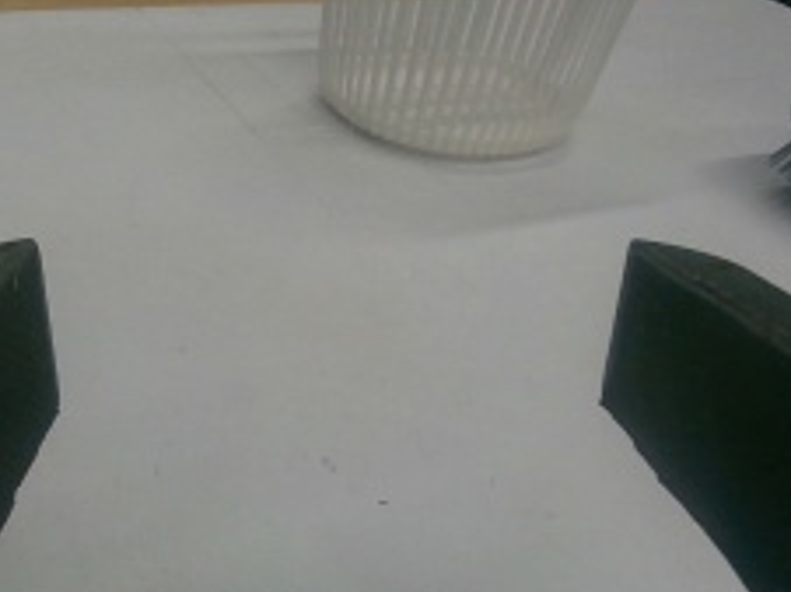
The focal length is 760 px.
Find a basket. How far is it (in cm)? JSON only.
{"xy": [481, 29], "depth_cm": 28.7}
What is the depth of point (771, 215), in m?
0.336
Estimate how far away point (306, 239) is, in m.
0.265
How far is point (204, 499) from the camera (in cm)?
17.5
